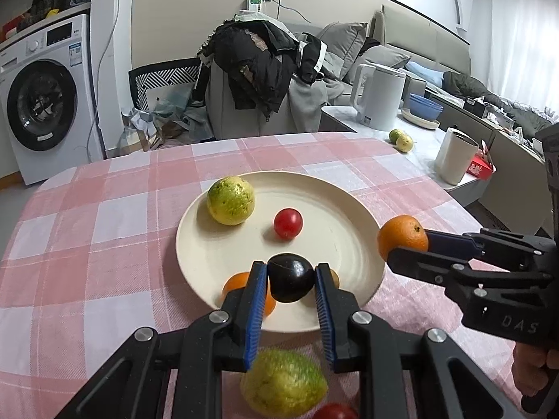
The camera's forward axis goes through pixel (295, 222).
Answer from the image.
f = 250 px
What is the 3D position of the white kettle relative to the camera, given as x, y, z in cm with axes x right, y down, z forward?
(29.1, -32.6, 75.7)
